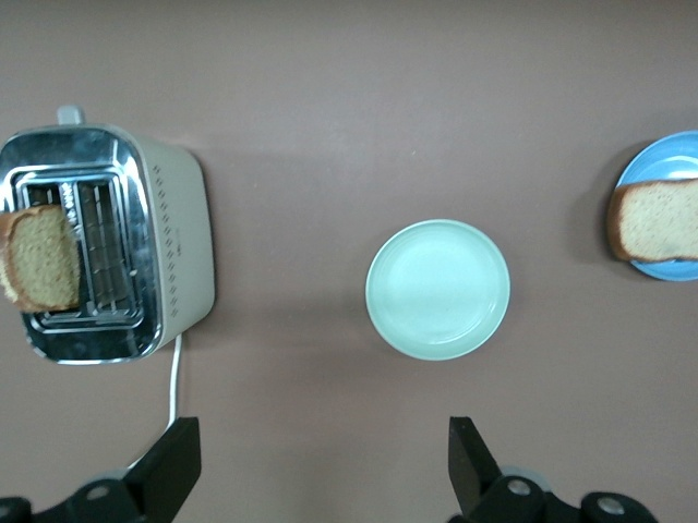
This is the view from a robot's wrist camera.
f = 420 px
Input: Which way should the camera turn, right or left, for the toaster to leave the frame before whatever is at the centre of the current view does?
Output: right
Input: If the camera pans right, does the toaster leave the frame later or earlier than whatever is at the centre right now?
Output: earlier
